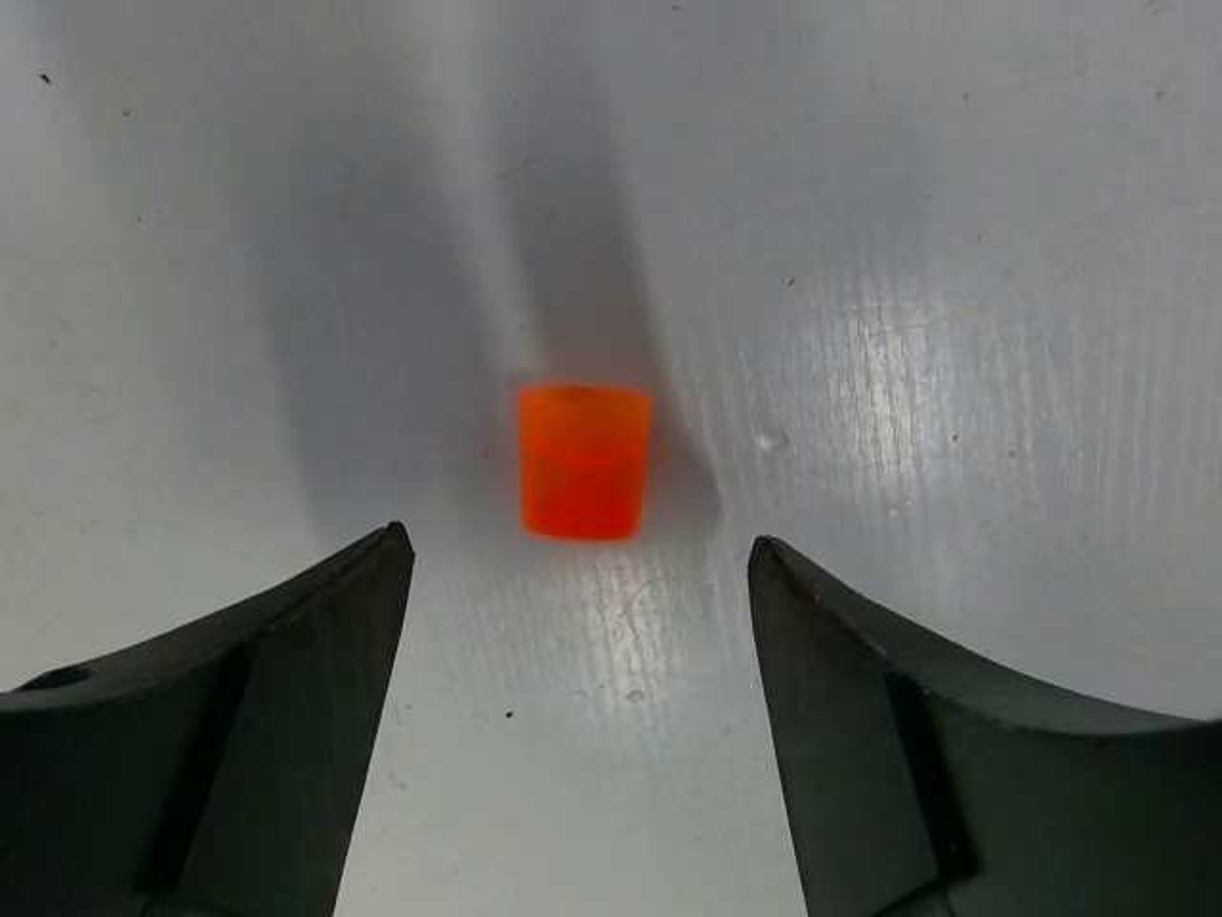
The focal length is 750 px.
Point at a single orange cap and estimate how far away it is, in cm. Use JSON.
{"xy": [585, 463], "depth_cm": 15.3}
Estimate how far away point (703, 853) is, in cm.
20.0
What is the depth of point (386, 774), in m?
0.192
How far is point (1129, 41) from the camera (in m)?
0.142
